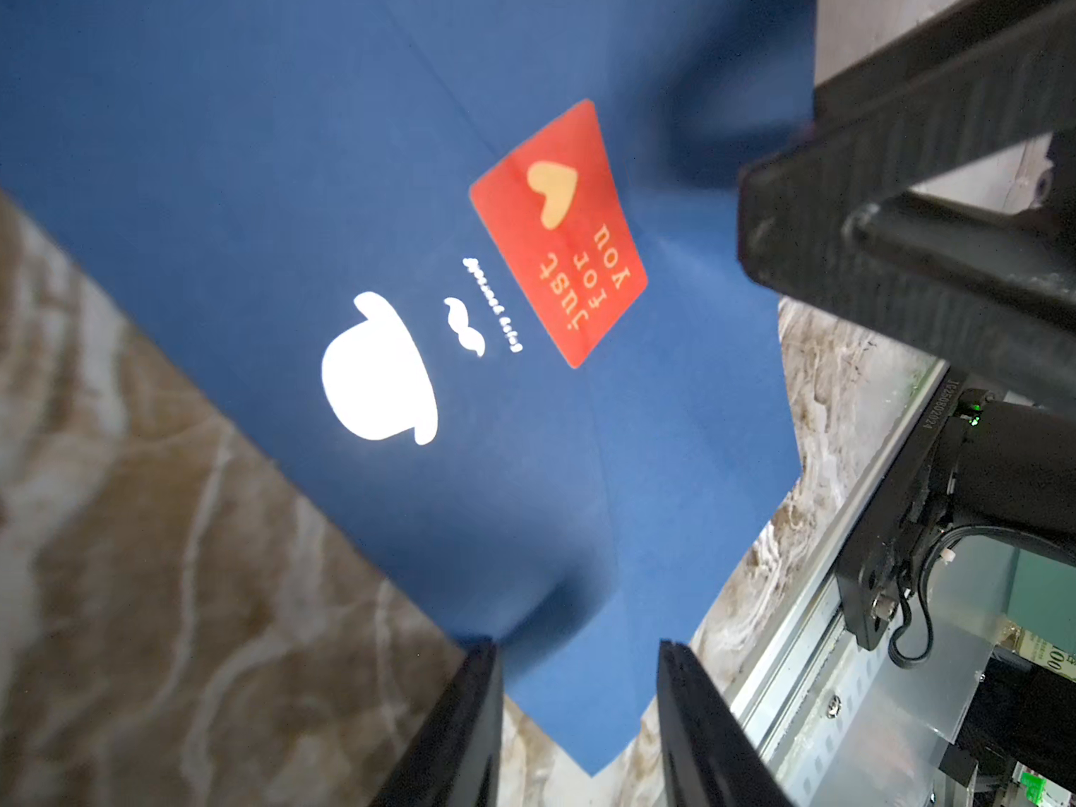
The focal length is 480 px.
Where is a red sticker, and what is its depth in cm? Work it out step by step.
Position in the image: (549, 208)
Endpoints: (525, 142), (624, 312)
Size in pixels = sqrt((624 - 525)^2 + (312 - 142)^2) = 197 px
Real size: about 3.4 cm
Distance = focal length * real size / size in pixels = 480 * 3.4 / 197 = 8.3 cm
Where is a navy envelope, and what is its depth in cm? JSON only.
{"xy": [243, 126], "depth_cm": 5.5}
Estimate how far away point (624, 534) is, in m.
0.111
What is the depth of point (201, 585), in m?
0.063
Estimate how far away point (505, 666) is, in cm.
9.7
